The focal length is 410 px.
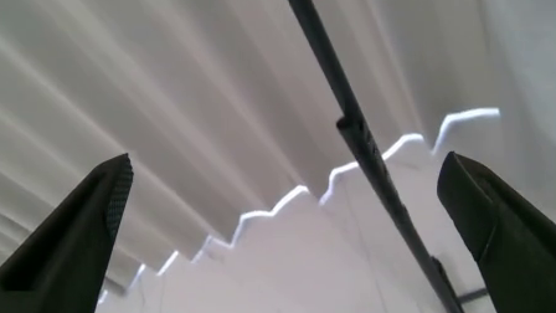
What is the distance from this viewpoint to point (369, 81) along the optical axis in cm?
118.0

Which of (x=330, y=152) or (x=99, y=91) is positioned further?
(x=330, y=152)

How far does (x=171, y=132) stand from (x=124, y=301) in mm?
758

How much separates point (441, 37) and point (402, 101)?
0.20 meters

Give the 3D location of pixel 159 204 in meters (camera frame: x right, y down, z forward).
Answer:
(-0.404, 0.163, 1.326)

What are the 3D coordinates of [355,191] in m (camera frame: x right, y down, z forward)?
(0.253, 0.118, 1.334)

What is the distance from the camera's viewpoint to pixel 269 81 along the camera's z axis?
1.13 metres

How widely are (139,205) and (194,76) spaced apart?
510 millimetres

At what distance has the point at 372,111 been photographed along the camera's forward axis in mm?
1247

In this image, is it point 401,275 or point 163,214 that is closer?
point 401,275

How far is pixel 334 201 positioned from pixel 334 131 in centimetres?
24.4

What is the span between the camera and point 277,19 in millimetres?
1021

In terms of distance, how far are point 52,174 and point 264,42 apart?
0.76 m

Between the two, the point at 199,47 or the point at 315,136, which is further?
the point at 315,136

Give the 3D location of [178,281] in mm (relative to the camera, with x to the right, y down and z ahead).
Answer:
(-371, 463, 1434)

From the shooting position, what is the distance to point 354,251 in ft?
3.91

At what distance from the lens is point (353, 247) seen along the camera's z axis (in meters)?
1.20

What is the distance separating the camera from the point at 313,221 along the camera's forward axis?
1.34 meters

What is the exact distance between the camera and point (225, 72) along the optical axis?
1078 millimetres

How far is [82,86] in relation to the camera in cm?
104.1

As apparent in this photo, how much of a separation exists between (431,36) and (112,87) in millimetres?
873
